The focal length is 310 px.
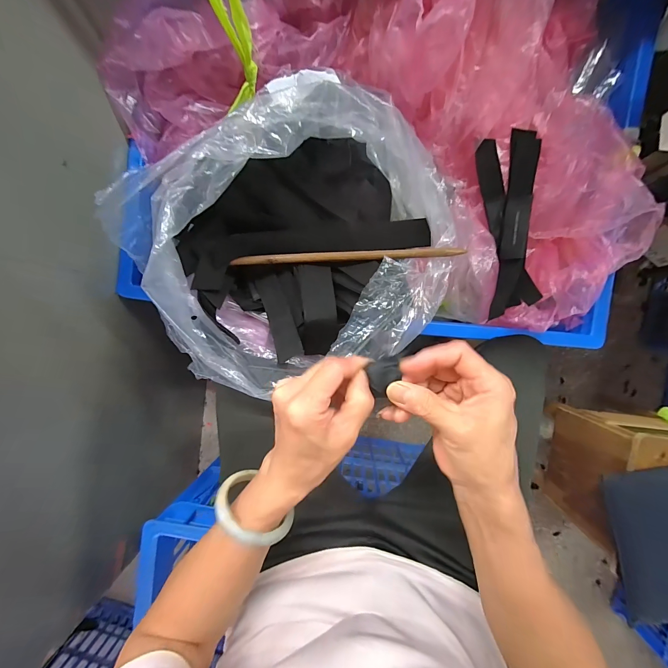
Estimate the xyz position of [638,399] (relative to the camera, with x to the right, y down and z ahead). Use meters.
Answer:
(0.921, 0.198, 0.925)

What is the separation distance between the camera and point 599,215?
484 mm

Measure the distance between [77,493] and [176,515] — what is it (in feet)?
0.502

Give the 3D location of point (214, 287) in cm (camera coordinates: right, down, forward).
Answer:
(-17.6, -6.8, 44.9)

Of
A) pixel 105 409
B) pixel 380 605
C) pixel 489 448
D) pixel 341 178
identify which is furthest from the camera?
pixel 105 409

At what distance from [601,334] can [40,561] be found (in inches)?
35.94

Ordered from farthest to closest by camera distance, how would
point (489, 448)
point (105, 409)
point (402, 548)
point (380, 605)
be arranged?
point (105, 409) > point (402, 548) > point (380, 605) > point (489, 448)

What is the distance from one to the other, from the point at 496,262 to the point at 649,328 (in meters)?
0.775

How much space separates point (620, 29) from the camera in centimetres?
49.9

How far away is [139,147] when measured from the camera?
505 millimetres

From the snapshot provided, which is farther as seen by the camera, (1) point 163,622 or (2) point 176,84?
(2) point 176,84

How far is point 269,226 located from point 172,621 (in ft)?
1.442

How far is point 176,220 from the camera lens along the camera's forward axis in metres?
0.353

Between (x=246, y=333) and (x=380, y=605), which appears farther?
(x=246, y=333)

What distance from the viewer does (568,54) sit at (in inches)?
19.60

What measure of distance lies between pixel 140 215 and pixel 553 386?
1.107 metres

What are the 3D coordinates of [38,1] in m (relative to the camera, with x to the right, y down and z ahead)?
(-0.342, -0.385, 0.355)

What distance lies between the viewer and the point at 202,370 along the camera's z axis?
15.24 inches

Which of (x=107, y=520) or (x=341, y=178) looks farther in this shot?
(x=107, y=520)

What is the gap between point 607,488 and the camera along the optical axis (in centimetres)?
50.0

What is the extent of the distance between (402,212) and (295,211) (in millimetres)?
157

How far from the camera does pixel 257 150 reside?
350mm

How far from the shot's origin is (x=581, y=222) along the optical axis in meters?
0.503
